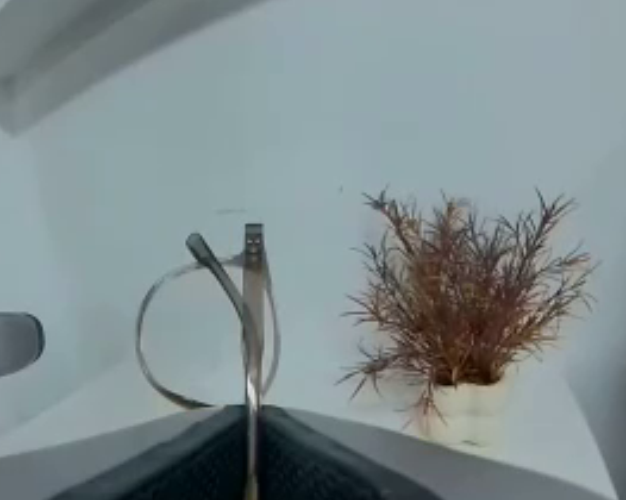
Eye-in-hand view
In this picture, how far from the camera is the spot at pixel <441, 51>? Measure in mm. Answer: 384
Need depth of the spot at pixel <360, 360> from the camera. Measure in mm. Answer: 514
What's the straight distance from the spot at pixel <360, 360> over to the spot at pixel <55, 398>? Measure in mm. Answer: 744
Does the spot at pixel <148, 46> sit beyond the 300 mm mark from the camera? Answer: yes
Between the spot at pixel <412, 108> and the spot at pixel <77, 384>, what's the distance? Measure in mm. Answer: 954
